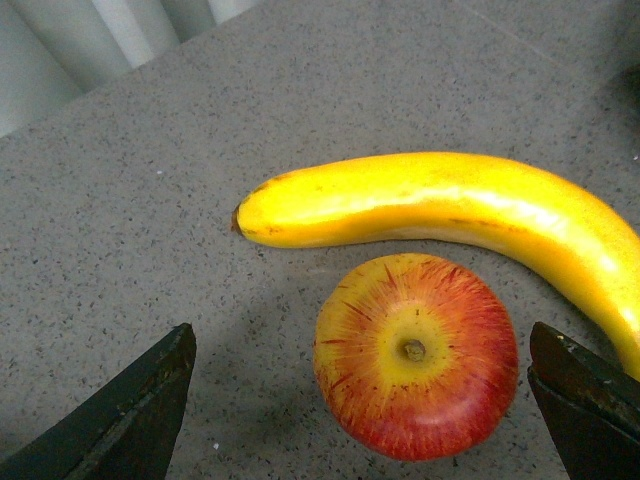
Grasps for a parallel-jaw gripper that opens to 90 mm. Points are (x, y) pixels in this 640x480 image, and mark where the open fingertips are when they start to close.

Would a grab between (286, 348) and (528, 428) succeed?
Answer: Yes

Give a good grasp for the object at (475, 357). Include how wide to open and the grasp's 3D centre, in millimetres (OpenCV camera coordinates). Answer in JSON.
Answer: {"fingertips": [[302, 309], [525, 428]], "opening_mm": 87, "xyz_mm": [31, 43, 145]}

